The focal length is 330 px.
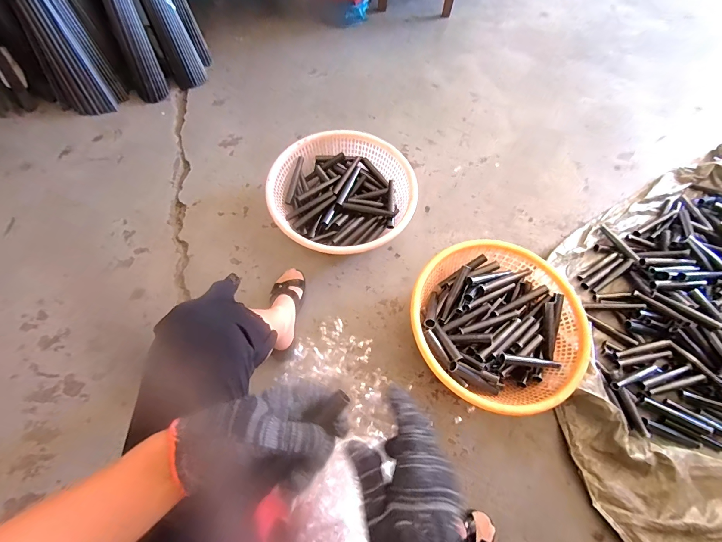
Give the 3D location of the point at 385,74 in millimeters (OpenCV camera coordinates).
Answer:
(93, -730, 1223)

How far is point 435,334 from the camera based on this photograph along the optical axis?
2.533 ft

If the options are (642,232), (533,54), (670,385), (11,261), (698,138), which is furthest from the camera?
(533,54)

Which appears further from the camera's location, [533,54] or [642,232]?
[533,54]

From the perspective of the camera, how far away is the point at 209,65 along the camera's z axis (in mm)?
1242

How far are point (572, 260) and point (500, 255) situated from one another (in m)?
0.270

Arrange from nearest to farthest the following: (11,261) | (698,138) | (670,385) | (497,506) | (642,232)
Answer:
(497,506)
(670,385)
(11,261)
(642,232)
(698,138)

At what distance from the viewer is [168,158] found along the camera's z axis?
1.049 meters

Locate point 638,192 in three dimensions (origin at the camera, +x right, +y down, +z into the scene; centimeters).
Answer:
(90.3, -25.5, 107.0)

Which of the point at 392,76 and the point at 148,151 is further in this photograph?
the point at 392,76

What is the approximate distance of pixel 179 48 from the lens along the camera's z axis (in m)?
1.141

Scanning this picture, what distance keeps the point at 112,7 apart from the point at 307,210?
0.886 meters

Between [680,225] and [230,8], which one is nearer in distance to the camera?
[680,225]

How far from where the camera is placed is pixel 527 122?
1.190 m

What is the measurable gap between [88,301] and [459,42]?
1597mm

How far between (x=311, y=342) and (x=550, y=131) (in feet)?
3.651

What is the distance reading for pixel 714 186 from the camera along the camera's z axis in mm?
1080

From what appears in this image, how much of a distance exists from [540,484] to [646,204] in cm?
90.8

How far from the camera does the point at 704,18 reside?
1.558m

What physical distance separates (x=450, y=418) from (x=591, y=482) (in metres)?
0.326

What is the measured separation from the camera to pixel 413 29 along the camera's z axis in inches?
54.92

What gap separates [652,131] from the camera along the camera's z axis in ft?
3.906

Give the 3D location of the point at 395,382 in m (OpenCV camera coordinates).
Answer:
(0.084, 0.270, 0.794)
